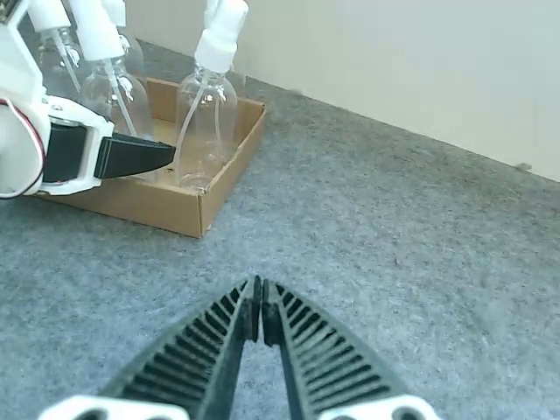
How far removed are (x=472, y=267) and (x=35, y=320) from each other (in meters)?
0.29

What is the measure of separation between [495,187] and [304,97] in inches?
9.35

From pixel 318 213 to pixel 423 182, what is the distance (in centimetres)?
11.9

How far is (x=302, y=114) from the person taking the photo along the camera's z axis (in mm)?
449

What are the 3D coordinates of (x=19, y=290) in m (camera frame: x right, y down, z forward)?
(-0.161, 0.048, 0.235)

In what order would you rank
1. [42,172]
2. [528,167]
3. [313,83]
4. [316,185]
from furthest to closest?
[313,83], [528,167], [316,185], [42,172]

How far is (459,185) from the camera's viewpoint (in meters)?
0.38

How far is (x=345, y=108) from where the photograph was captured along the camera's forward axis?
1.544 ft

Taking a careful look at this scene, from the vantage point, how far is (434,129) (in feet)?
1.42

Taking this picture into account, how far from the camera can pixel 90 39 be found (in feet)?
0.78

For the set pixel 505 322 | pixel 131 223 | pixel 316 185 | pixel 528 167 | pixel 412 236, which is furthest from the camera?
pixel 528 167

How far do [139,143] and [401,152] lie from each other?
0.880ft

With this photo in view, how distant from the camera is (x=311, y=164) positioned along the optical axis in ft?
1.22

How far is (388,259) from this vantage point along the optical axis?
28.9 cm

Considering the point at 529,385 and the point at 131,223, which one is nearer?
the point at 529,385

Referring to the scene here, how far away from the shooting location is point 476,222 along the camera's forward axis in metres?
0.33

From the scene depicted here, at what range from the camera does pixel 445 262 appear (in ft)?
0.96

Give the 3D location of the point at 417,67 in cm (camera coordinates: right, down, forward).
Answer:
(13.1, -14.7, 40.8)

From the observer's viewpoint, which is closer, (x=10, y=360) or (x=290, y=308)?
(x=290, y=308)

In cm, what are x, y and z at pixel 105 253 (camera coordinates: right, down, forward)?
(-12.3, 2.9, 26.4)

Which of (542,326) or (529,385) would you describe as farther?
(542,326)

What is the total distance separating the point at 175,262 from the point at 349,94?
0.30m

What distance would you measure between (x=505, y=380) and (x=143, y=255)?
23.6cm
